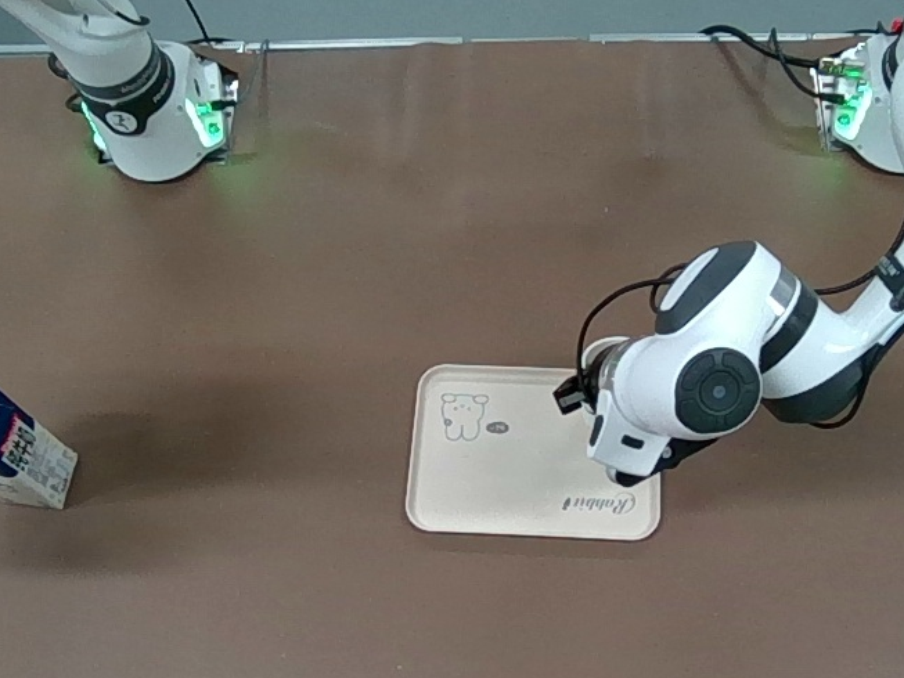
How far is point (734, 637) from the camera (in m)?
1.053
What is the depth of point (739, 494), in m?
1.104
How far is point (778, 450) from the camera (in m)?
1.129
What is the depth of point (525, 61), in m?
1.338
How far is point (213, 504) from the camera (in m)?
1.119
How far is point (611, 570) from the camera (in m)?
1.080
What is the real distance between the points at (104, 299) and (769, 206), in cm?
90.5
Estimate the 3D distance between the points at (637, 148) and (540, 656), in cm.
71.0
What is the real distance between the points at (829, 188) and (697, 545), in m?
0.552
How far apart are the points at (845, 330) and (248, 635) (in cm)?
72.8
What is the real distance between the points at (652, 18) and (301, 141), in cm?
148.3
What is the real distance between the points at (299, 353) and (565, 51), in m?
0.596
